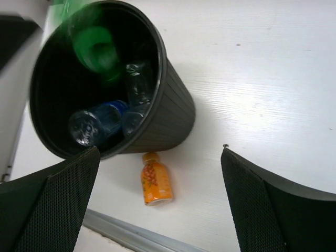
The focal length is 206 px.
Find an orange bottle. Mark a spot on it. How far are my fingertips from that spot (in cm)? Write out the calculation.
Where the fingertips would meet: pixel (159, 152), depth ≈ 14.9 cm
Orange bottle: pixel (156, 179), depth ≈ 45.0 cm
Ahead = object depth − fingertip depth = 45.0 − 14.9 = 30.1 cm
Right of the fingertips ≈ -2.0 cm
Down from the fingertips ≈ 9.4 cm
Distance = √(ahead² + right² + down²) = √(30.1² + (-2.0)² + 9.4²) = 31.6 cm
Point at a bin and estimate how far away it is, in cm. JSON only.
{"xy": [168, 115], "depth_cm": 32.1}
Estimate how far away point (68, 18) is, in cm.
31.8
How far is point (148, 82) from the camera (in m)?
0.425
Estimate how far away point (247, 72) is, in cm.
47.1
